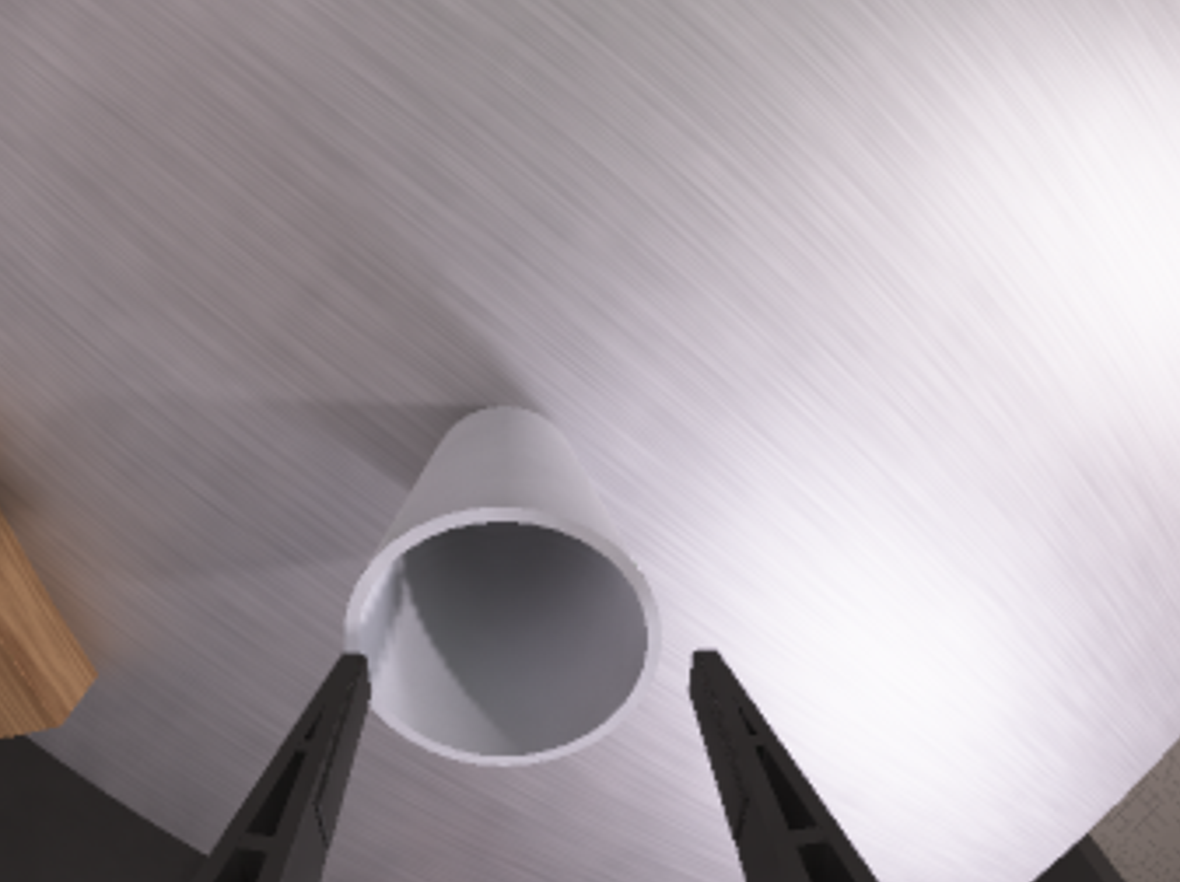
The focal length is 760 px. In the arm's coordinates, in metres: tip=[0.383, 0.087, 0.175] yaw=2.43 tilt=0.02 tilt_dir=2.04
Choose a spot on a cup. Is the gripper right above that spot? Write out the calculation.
Cup: pixel (505, 603)
Going straight down, the gripper lands at: (520, 476)
Offset right in the picture ≈ -0.006 m
Offset up in the picture ≈ -0.025 m
Picture right, in the arm's axes = (cos(yaw), sin(yaw)) = (cos(2.43), sin(2.43)) = (-0.757, 0.653)
Picture up, in the arm's axes = (-sin(yaw), cos(yaw)) = (-0.653, -0.757)
Move = offset right × picture right + offset up × picture up = -0.006 × (-0.757, 0.653) + (-0.025) × (-0.653, -0.757) = (0.021, 0.015) m
Target = tip + move = (0.383, 0.087) + (0.021, 0.015) = (0.404, 0.102) m
Length of the move = √(0.021² + 0.015²) = 0.026 m
Lined up (within 0.02 m)? 0.026 ≥ 0.02, so no
